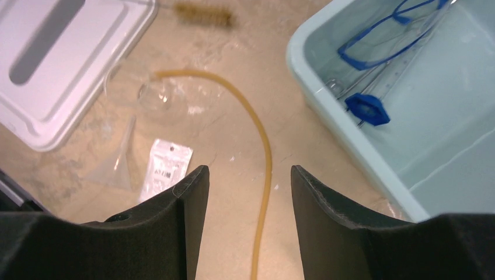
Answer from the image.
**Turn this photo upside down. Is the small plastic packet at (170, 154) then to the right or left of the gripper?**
right

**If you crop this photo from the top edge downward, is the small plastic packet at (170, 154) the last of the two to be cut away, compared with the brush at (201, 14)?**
yes

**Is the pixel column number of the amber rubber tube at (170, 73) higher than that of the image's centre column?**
no

